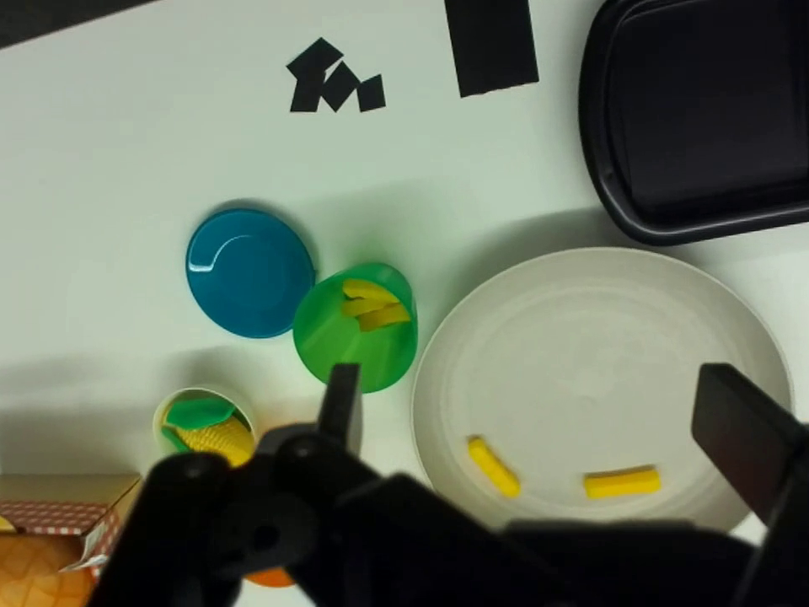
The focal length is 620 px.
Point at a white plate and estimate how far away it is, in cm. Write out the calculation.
Pixel: (569, 348)
Endpoints: (416, 385), (790, 391)
Span in pixels = sqrt((790 - 416)**2 + (391 - 385)**2) = 374 px
Actual span ~ 24.6 cm
Depth = focal length * actual span / span in pixels = 620 * 24.6 / 374 = 40.8 cm
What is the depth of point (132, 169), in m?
0.446
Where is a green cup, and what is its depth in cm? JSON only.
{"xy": [333, 342], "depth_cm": 42.3}
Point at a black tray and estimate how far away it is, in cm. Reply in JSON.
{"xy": [760, 102], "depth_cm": 37.0}
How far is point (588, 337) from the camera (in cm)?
43.2
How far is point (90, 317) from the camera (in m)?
0.493
